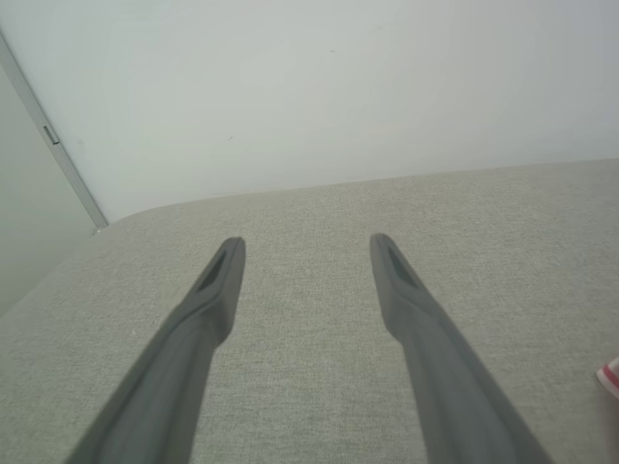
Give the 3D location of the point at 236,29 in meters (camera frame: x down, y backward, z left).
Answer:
(-0.326, -0.499, 0.118)

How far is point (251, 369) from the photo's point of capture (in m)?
0.211

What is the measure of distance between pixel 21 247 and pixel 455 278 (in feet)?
2.299

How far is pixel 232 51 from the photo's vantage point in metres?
0.517

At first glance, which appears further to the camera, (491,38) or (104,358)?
(491,38)

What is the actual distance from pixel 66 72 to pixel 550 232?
0.773 m

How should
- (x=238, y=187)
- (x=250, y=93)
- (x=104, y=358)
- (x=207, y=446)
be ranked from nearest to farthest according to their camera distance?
1. (x=207, y=446)
2. (x=104, y=358)
3. (x=250, y=93)
4. (x=238, y=187)

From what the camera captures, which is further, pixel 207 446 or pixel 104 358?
pixel 104 358

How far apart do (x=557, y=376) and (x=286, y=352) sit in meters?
0.163

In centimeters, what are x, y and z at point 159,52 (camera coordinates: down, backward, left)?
(-30.5, -53.0, 25.4)

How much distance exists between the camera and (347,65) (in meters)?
0.510

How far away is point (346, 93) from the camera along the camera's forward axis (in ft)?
1.753

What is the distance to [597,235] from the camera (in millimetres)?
253

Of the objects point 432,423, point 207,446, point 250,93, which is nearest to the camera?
point 432,423

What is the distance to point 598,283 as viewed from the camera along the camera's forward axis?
0.212 meters

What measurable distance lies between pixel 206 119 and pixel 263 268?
1.347ft

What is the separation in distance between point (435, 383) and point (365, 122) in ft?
1.805

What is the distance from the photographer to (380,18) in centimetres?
46.7

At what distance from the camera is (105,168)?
2.212ft

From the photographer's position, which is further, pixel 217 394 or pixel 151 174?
pixel 151 174

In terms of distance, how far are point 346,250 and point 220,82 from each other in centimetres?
42.1

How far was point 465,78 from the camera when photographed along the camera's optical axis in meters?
0.498

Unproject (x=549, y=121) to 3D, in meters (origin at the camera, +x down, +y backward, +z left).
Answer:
(-0.194, -0.517, -0.421)
